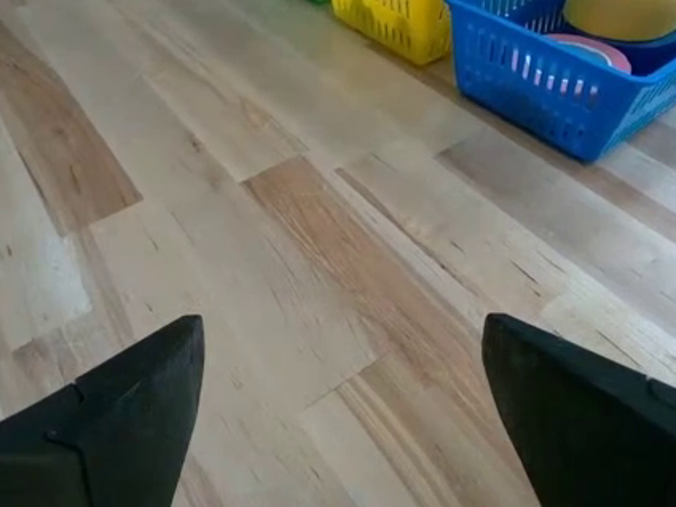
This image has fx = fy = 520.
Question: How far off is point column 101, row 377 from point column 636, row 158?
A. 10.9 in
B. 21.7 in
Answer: A

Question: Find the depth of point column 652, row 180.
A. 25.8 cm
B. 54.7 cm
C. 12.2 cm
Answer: A

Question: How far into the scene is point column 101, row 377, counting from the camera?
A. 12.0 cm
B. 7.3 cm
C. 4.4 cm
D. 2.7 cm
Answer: B

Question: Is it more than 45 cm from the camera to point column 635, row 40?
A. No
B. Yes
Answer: A

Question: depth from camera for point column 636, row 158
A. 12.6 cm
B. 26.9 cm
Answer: B

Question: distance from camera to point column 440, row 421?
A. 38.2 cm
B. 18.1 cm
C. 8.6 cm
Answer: B

